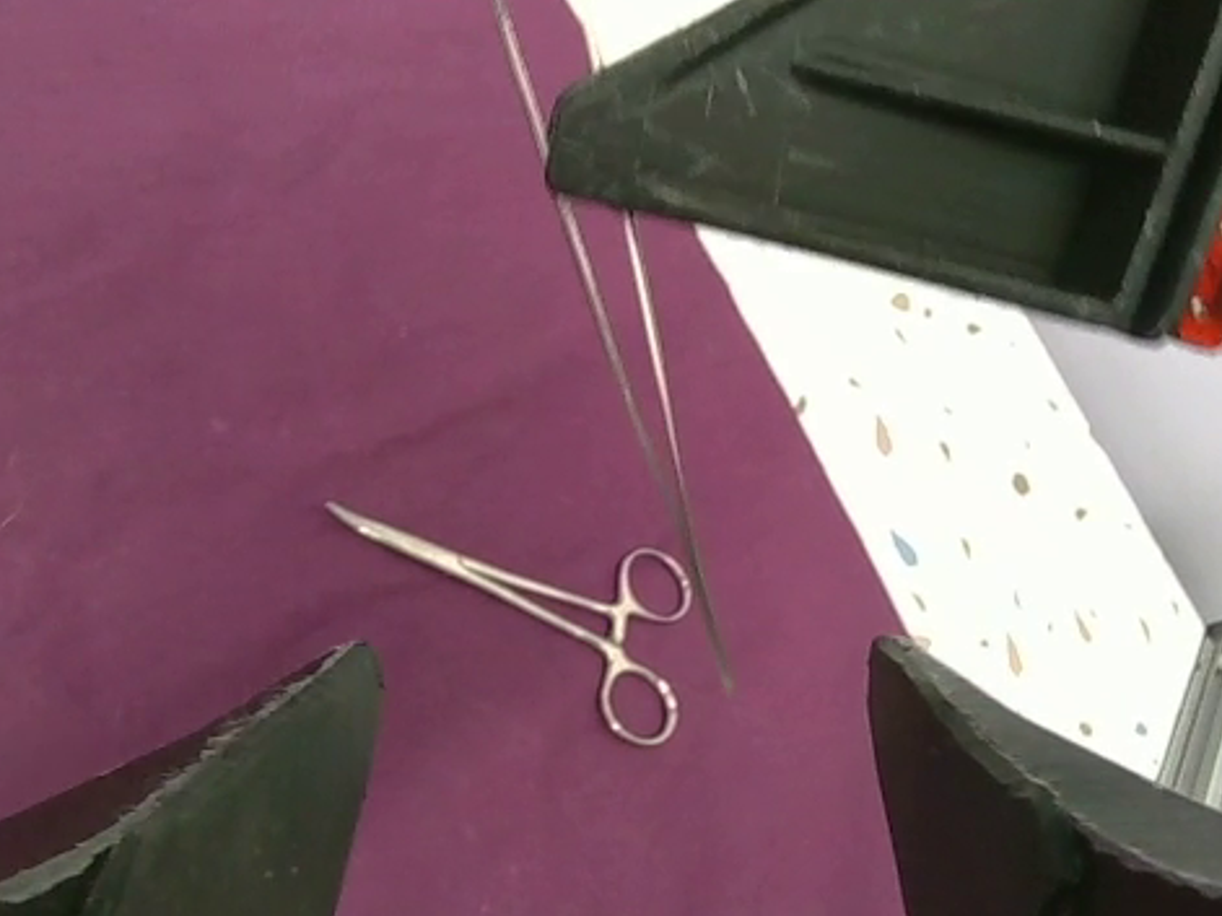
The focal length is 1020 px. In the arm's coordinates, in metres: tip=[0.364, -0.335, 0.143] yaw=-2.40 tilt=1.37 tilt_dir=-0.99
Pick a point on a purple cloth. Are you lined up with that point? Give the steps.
Purple cloth: pixel (146, 247)
Where the gripper would land if it went straight down: (302, 784)
Error right in the picture ~ -0.063 m
Error up in the picture ~ 0.125 m
Picture right, in the arm's axes = (cos(yaw), sin(yaw)) = (cos(-2.40), sin(-2.40)) = (-0.737, -0.675)
Picture up, in the arm's axes = (-sin(yaw), cos(yaw)) = (0.675, -0.737)
Move = error right * picture right + error up * picture up = -0.063 * (-0.737, -0.675) + 0.125 * (0.675, -0.737) = (0.131, -0.050) m
New position = tip + move = (0.364, -0.335) + (0.131, -0.050) = (0.495, -0.385) m
Length of the move = sqrt(0.131**2 + (-0.050)**2) = 0.140 m
Lined up (within 0.02 m)? 0.140 >= 0.02, so no
